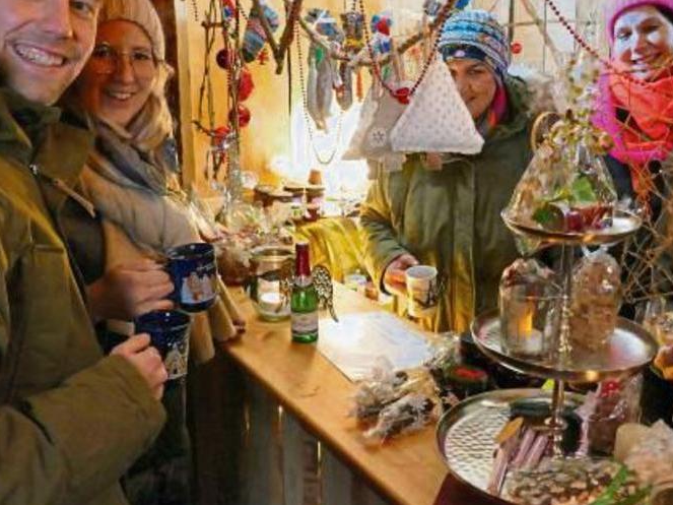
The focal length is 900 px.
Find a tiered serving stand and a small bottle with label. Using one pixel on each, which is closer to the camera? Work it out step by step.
Tiered serving stand: at (547, 365), depth ≈ 118.1 cm
Small bottle with label: at (304, 299), depth ≈ 179.0 cm
Compare the depths: 118.1 < 179.0
Answer: tiered serving stand
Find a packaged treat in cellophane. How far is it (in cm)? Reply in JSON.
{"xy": [594, 300], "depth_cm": 122.0}
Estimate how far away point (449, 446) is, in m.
1.330
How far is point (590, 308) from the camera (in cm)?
122.3
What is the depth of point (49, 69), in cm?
126.5
